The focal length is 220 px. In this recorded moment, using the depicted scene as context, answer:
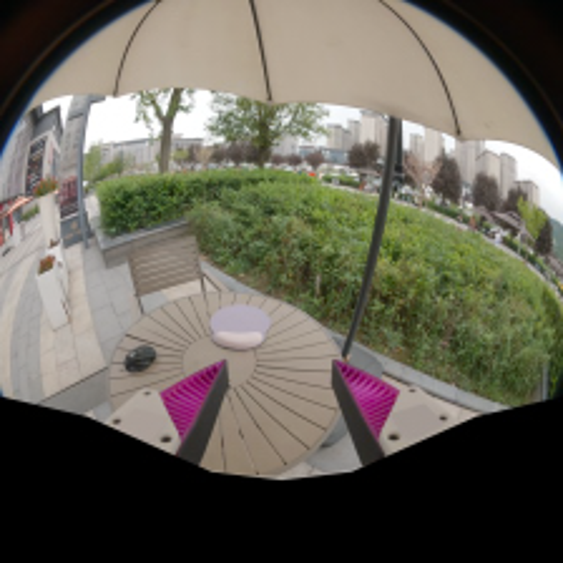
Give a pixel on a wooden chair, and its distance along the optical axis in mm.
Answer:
[167, 262], 1269 mm

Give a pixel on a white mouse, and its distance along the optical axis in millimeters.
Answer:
(240, 325), 816 millimeters

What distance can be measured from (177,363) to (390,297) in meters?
1.653

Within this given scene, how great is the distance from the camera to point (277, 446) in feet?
1.395

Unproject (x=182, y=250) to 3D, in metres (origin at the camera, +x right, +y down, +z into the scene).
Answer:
(-0.646, -0.199, 1.319)

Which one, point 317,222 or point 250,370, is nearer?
point 250,370

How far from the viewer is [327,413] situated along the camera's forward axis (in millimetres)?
513

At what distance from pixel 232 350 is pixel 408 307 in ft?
5.059

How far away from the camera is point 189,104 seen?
3.515 metres

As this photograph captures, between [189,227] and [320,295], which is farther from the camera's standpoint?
[189,227]

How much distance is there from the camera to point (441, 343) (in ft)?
4.894

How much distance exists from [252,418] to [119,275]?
2941mm

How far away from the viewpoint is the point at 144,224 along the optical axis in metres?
3.052

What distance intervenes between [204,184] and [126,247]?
1855mm

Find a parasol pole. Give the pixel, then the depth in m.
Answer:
(378, 240), 0.968 m

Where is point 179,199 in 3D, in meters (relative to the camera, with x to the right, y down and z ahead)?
(-1.789, -1.418, 3.378)

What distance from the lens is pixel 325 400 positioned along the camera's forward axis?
55.1 centimetres

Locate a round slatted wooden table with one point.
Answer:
(277, 390)

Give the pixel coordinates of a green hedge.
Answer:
(353,240)

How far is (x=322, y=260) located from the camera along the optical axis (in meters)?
2.076

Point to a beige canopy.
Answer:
(302,51)

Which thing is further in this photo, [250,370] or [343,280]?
[343,280]

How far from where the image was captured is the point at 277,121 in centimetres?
524.5
